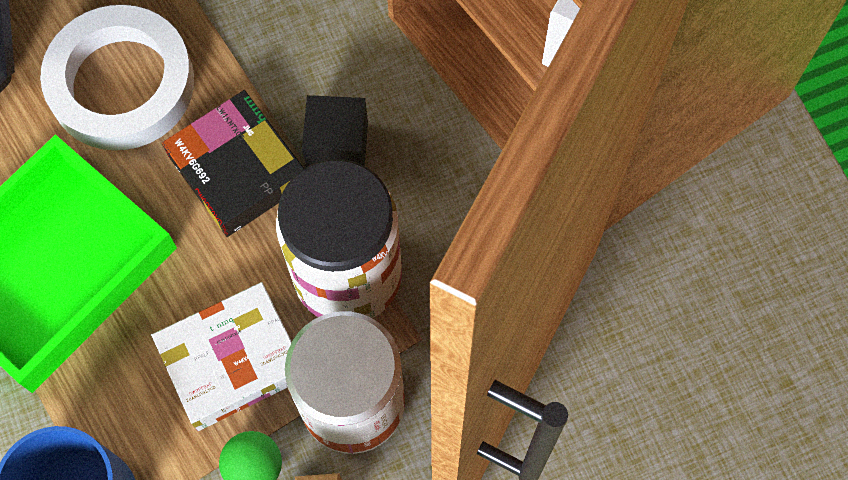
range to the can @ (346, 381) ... 797 mm
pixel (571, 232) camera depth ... 576 mm
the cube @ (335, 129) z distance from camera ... 928 mm
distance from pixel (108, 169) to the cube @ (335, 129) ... 182 mm
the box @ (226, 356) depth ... 887 mm
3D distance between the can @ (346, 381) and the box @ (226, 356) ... 127 mm
